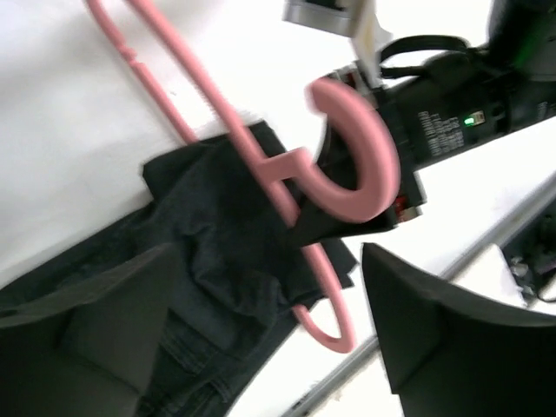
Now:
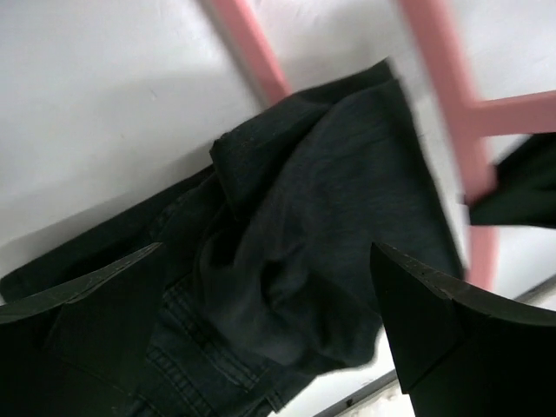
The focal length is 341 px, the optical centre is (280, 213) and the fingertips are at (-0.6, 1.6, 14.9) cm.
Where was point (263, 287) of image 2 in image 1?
[188, 265]
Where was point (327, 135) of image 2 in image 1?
[208, 159]
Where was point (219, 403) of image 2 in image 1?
[171, 387]
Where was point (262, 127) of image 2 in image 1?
[173, 156]
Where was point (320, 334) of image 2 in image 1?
[234, 298]
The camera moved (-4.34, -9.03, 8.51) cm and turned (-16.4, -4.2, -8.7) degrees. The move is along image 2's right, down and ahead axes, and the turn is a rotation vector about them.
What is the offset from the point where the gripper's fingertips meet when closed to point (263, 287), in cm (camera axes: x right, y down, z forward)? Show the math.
Same point in image 1: (188, 265)
Lens distortion: small
With the camera's turn undone = (188, 265) rotated by (16.4, 4.2, 8.7) degrees = (215, 155)
Disparity in y = 155 − 287 = -132 px
Pixels from centre = 155 − 213 = -58 px
Depth = (focal length × move down − pixels from centre × move ahead) ÷ disparity = (341 × (-9.03) − (-58) × 8.51) ÷ (-132) = (-3079.23 − (-493.58)) ÷ (-132) = -2585.65 ÷ (-132) = 19.6 cm
Right of the camera = (x − centre x) × depth ÷ focal length = (263 − 280) × 19.6 ÷ 341 = -1.0 cm
Down from the camera = (y − centre y) × depth ÷ focal length = (287 − 213) × 19.6 ÷ 341 = 4.3 cm
Offset = (right, down, depth) − fingertips = (-1.0, 4.3, 19.6) − (-0.6, 1.6, 14.9) = (-0.4, 2.7, 4.7) cm
Between the fingers? no
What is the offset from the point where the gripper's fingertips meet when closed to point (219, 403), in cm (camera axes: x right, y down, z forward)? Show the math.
Same point in image 1: (171, 387)
Lens distortion: small
With the camera's turn undone = (171, 387) rotated by (16.4, 4.2, 8.7) degrees = (191, 261)
Disparity in y = 261 − 403 = -142 px
Pixels from centre = 261 − 213 = 48 px
Depth = (focal length × move down − pixels from centre × move ahead) ÷ disparity = (341 × (-9.03) − 48 × 8.51) ÷ (-142) = (-3079.23 − 408.48) ÷ (-142) = -3487.71 ÷ (-142) = 24.6 cm
Right of the camera ≈ -4.5 cm
Down from the camera ≈ 13.9 cm
Offset = (right, down, depth) − fingertips = (-4.5, 13.9, 24.6) − (-0.6, 1.6, 14.9) = (-3.9, 12.3, 9.7) cm
Between the fingers? no
